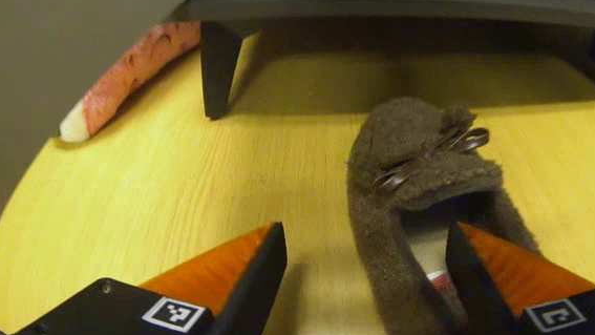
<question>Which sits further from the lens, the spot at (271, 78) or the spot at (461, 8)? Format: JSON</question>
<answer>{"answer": "spot at (271, 78)"}</answer>
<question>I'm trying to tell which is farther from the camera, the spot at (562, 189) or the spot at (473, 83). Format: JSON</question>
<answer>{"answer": "spot at (473, 83)"}</answer>
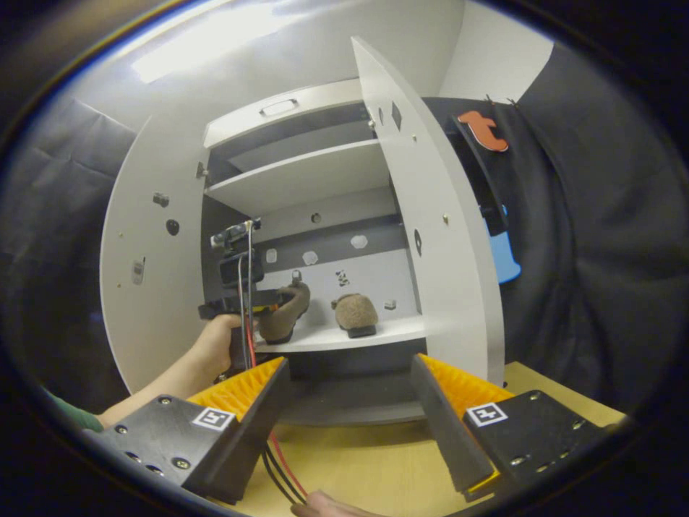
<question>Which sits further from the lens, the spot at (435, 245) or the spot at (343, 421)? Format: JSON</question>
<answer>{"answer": "spot at (343, 421)"}</answer>
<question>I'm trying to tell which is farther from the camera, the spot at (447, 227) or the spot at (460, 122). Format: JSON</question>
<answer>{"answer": "spot at (460, 122)"}</answer>
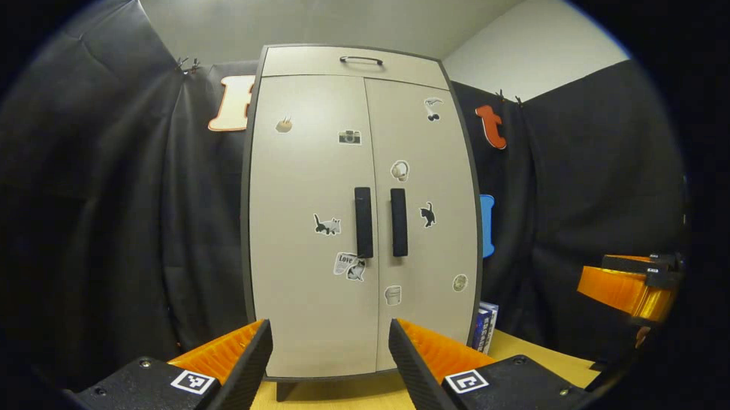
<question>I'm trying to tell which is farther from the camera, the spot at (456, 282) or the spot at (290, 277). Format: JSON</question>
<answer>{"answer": "spot at (456, 282)"}</answer>
